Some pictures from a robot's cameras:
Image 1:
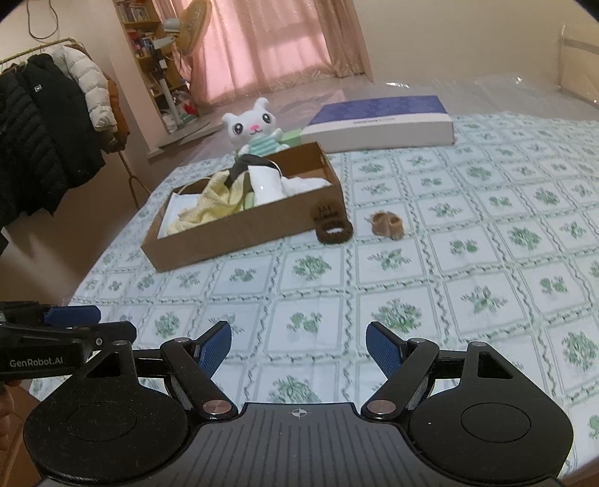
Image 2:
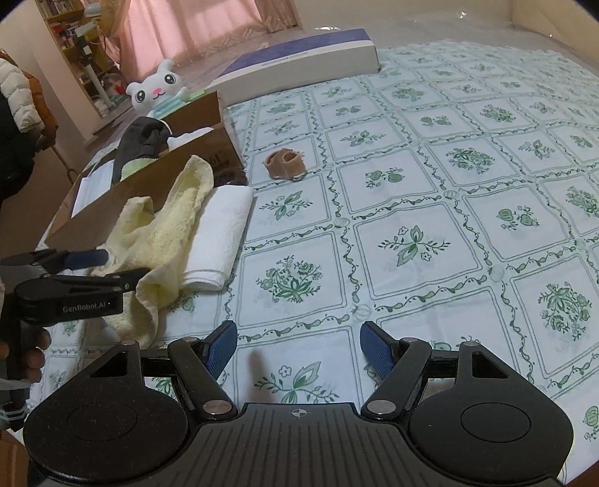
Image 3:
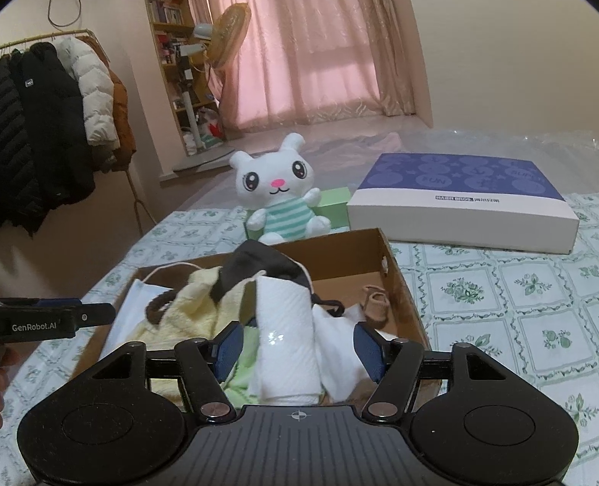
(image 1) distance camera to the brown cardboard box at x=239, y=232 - 16.3 inches
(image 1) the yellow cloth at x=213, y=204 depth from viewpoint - 18.1 inches
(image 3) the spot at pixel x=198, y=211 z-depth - 26.8 inches
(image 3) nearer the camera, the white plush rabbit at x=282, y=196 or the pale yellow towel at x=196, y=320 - the pale yellow towel
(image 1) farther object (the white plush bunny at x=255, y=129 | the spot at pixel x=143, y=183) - the spot at pixel x=143, y=183
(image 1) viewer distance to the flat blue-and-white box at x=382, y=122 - 21.4 inches
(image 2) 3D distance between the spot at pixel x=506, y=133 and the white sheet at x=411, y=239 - 8.4 inches
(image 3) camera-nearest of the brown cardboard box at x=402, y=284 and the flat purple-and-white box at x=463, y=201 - the brown cardboard box
